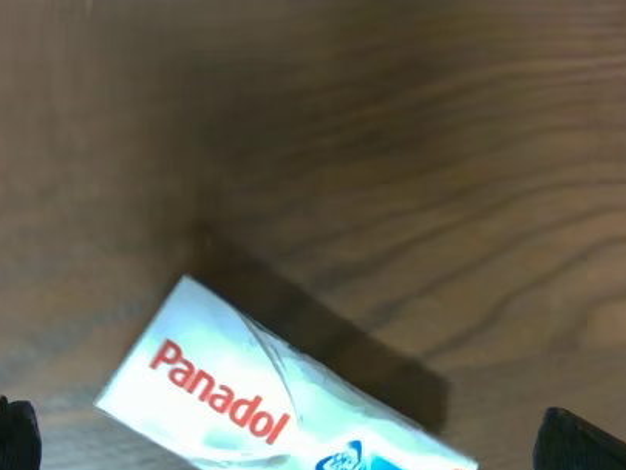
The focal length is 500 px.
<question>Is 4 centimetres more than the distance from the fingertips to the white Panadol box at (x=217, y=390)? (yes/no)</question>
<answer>No</answer>
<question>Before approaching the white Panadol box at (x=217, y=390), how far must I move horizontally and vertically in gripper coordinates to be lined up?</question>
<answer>Left by 2.2 centimetres, then down by 3.1 centimetres</answer>
